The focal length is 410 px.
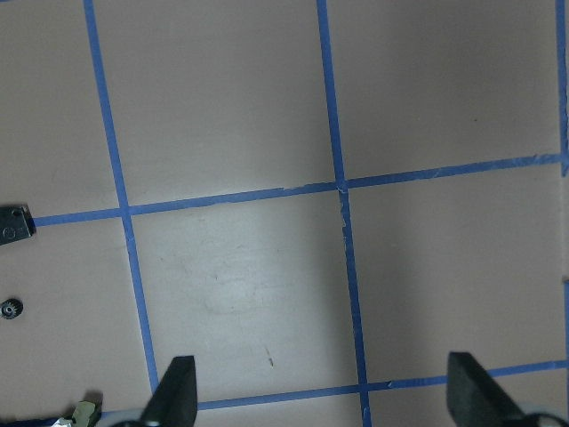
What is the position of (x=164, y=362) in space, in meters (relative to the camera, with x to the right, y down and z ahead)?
(-0.143, 0.171, 0.479)

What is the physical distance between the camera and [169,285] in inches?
18.37

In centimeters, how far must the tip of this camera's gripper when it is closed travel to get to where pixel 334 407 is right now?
36.9

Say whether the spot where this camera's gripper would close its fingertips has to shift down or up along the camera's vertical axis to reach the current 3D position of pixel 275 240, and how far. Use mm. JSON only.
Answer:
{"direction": "up", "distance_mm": 29}

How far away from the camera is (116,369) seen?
1.575ft

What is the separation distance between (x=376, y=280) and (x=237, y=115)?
0.24 m

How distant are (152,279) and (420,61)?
37.5 cm

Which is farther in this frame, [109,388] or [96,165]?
[109,388]

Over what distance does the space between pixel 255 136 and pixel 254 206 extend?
7.6 cm

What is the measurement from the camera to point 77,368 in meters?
0.48

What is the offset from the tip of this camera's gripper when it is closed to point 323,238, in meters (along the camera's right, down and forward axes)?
(0.028, -0.031, 0.298)

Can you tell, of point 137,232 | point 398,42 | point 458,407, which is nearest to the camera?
point 458,407

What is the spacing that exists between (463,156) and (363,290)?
183 mm

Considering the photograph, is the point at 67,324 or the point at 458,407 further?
the point at 67,324

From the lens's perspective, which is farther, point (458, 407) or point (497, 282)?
point (497, 282)

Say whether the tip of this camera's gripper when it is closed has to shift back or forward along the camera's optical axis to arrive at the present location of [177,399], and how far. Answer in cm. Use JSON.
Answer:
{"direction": "back", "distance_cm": 3.8}

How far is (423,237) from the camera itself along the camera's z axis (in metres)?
0.46

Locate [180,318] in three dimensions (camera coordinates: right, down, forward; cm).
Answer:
(-12.2, 11.9, 47.2)

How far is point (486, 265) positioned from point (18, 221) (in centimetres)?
51.9

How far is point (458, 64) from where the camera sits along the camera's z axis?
1.422 ft

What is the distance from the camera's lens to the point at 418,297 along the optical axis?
46.7 cm

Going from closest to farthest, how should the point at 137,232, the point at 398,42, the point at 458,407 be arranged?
the point at 458,407 → the point at 398,42 → the point at 137,232

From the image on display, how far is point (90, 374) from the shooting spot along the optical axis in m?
0.48

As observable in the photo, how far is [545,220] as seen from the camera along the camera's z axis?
45.4 centimetres

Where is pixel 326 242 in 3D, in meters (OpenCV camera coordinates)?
(0.044, 0.030, 0.459)

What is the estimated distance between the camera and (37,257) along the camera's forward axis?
463 mm

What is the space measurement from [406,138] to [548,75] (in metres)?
0.16
